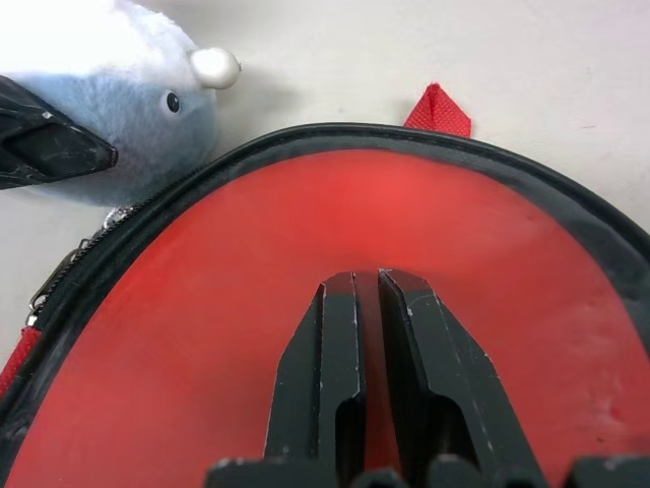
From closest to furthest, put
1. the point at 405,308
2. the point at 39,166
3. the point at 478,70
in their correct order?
the point at 405,308
the point at 39,166
the point at 478,70

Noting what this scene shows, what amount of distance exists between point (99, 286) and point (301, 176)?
7.1 centimetres

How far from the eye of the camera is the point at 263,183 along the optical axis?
0.127 metres

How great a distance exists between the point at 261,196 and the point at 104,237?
52 millimetres

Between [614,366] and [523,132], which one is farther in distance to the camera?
[523,132]

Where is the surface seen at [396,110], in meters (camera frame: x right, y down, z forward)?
(0.031, -0.053, 0.159)

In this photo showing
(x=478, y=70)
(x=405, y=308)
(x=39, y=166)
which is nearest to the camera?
(x=405, y=308)

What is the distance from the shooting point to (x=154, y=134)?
132mm

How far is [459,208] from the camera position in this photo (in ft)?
0.382

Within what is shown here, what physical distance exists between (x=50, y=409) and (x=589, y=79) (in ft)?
0.687

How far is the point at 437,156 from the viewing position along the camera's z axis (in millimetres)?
124

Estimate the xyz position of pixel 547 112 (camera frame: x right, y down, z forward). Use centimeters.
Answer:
(8.4, -4.8, 14.5)

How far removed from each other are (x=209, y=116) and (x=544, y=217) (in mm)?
119

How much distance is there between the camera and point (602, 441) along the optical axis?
8.7 cm

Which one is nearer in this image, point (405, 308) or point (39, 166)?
point (405, 308)

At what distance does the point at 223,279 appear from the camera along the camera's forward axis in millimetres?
116

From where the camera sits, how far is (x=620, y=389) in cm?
8.9

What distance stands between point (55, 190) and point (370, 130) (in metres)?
0.104

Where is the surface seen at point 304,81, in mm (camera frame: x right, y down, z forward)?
(-7, -70, 172)

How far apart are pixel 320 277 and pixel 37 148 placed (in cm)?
8.6

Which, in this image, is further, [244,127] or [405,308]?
[244,127]

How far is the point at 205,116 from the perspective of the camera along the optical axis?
14.7cm

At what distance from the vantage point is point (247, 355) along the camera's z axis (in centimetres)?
10.6
